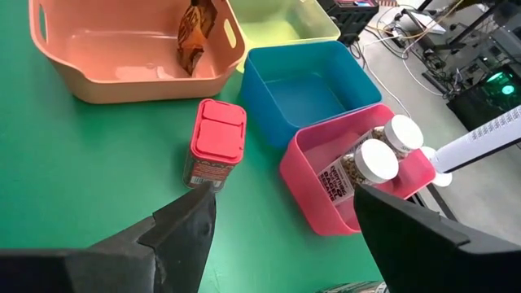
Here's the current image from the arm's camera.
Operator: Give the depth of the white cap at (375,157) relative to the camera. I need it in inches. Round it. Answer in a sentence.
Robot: The white cap at (375,157) lies at roughly 10 inches from the camera.
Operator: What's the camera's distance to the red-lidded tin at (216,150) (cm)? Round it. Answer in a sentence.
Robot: Seen from the camera, the red-lidded tin at (216,150) lies at a depth of 23 centimetres.
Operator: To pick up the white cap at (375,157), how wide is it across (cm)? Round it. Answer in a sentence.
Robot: For the white cap at (375,157), the width is 4 centimetres.
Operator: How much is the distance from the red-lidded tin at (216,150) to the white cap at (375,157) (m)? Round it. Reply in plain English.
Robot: Straight-line distance, the red-lidded tin at (216,150) to the white cap at (375,157): 0.16 metres.
